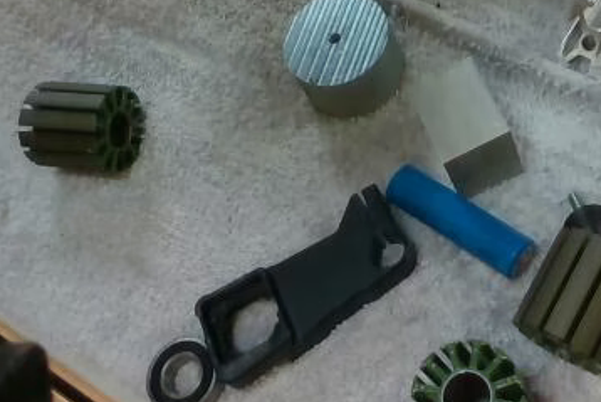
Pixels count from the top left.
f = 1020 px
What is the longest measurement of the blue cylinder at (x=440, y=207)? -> I'd put the blue cylinder at (x=440, y=207) at 0.066 meters.
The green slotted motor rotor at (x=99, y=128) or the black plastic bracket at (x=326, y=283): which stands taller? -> It's the green slotted motor rotor.
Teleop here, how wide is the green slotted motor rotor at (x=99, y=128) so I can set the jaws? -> 0.039 meters
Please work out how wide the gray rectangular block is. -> 0.029 meters or so.
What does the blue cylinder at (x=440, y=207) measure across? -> I'd estimate 0.016 meters.
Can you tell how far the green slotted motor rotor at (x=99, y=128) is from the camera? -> The camera is 0.458 meters from the green slotted motor rotor at (x=99, y=128).
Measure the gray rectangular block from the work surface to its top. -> It stands 0.038 meters high.
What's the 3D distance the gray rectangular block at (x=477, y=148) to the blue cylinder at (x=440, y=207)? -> Roughly 0.033 meters in a straight line.
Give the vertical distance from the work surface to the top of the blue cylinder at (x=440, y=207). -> Its top is 0.016 meters up.
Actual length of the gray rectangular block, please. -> Maybe 0.051 meters.
